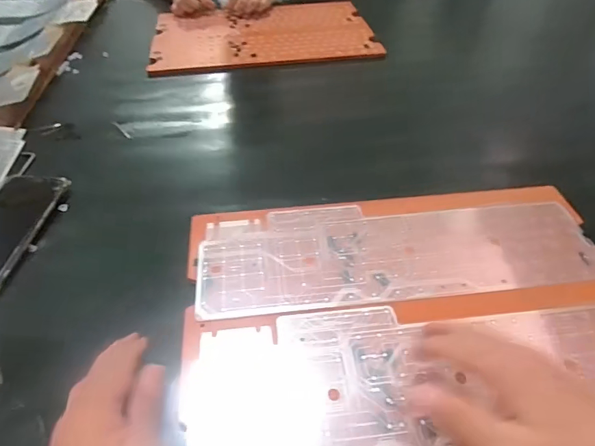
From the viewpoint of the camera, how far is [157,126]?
24.54 inches

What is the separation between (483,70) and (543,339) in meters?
2.472

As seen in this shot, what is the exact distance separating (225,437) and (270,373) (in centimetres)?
5.8

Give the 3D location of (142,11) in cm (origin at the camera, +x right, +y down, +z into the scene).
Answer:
(-34.5, -46.9, 92.0)

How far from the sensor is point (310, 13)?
89.5 centimetres

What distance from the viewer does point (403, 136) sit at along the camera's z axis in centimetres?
125.2

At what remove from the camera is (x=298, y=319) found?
14.95 inches

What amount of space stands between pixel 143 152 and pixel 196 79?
9.09 inches

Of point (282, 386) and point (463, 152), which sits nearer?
point (282, 386)

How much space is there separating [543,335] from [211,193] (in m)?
0.427

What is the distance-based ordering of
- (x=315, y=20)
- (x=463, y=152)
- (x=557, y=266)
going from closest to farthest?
1. (x=557, y=266)
2. (x=315, y=20)
3. (x=463, y=152)

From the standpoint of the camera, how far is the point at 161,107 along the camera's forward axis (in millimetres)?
666

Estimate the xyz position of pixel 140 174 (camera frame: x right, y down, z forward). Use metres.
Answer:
(-0.201, -0.063, 0.534)

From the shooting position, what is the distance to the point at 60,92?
69.2 cm

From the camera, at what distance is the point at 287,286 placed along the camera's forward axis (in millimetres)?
407

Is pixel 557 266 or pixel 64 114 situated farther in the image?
pixel 64 114

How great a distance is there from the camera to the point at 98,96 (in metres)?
0.675

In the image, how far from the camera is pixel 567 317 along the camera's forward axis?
386 mm

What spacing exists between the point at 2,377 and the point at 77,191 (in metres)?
0.219

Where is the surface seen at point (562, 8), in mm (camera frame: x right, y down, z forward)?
(1180, -956, 1866)

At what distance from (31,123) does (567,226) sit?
72.6 cm

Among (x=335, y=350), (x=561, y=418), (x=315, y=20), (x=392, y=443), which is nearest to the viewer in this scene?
(x=561, y=418)

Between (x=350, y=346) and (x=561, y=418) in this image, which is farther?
(x=350, y=346)
